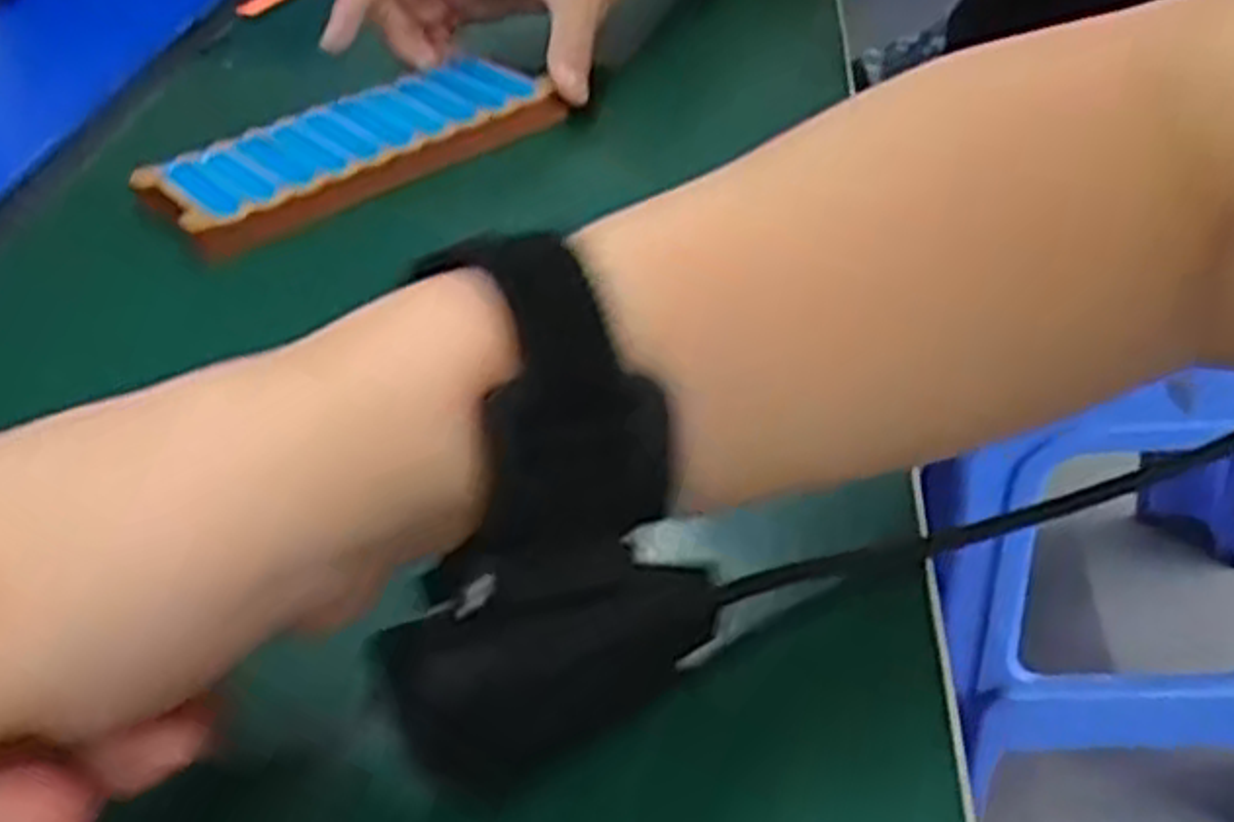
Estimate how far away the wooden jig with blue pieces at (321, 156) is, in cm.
51.0
